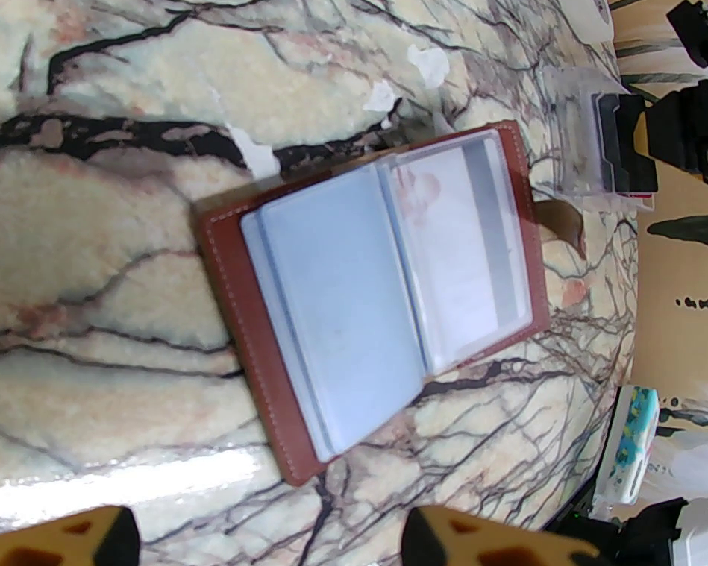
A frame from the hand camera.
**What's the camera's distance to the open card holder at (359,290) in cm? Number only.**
18.2

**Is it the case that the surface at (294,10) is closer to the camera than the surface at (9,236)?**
No.

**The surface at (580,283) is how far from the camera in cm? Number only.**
39.6

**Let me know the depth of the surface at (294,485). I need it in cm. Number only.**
17.1

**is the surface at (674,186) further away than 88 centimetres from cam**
No.

